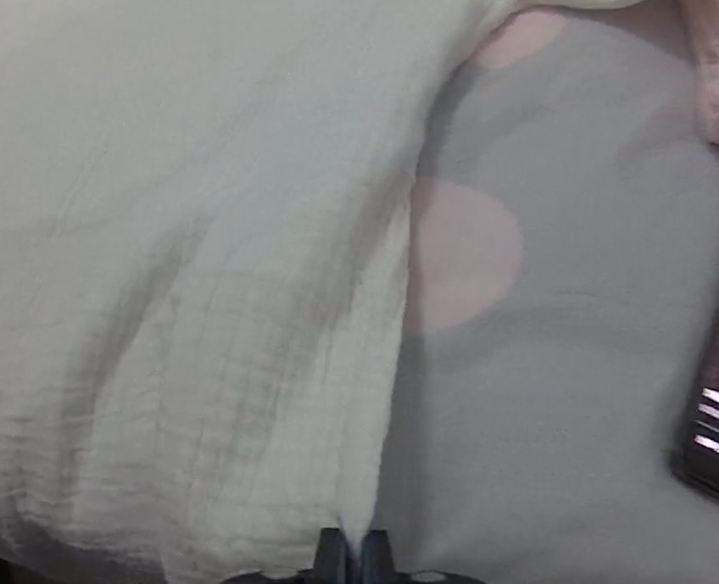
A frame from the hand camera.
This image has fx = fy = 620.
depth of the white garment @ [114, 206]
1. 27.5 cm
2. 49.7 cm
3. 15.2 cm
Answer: 1.
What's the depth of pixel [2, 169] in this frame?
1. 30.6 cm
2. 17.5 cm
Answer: 1.
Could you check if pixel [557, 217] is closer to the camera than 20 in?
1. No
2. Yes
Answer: 2.
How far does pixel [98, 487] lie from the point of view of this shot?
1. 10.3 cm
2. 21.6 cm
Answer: 2.
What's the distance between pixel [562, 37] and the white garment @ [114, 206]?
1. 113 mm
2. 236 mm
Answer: 2.
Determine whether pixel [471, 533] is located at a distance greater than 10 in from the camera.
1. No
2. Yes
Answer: 1.
